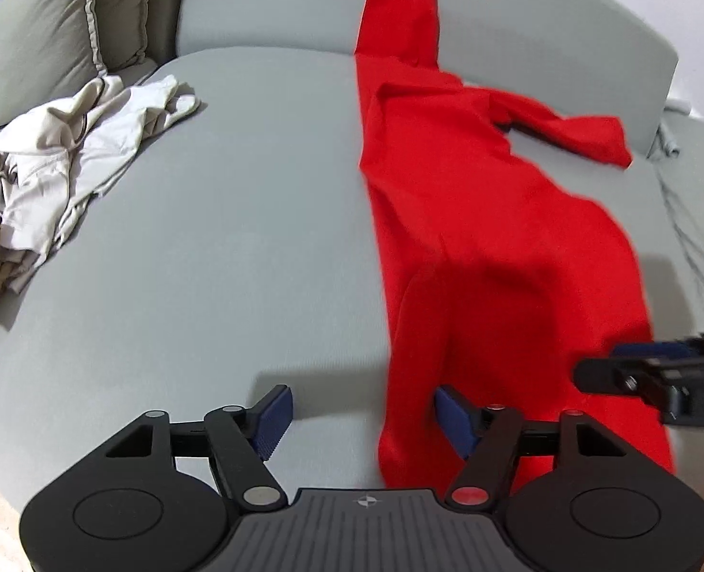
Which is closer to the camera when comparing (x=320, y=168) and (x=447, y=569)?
(x=447, y=569)

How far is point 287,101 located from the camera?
317 millimetres

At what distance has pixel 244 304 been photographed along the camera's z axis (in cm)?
18.7

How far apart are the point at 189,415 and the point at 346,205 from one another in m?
0.17

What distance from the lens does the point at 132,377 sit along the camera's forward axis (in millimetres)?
154

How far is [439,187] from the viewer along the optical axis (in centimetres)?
25.3

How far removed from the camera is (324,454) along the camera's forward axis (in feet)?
0.49

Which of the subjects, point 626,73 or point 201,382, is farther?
point 626,73

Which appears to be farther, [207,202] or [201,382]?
[207,202]

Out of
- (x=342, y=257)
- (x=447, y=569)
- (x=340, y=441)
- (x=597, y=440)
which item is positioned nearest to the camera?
(x=447, y=569)

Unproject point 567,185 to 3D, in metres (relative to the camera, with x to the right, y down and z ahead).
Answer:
(0.208, -0.100, 0.289)

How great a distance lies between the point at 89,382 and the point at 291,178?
192mm

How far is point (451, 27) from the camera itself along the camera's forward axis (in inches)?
15.76

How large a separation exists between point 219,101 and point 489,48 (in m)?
0.39

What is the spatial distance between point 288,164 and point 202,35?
380 millimetres

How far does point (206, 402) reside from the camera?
0.503 feet

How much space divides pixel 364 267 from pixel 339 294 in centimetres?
2.5

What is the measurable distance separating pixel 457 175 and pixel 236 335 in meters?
0.20

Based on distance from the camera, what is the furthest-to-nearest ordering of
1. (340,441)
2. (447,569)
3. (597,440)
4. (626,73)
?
1. (626,73)
2. (340,441)
3. (597,440)
4. (447,569)

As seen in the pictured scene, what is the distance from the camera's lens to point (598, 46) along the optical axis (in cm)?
36.2

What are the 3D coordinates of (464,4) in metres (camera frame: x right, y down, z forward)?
(0.155, -0.413, 0.374)

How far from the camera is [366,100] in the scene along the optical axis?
1.054ft

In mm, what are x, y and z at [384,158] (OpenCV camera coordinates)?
(25, -102, 269)
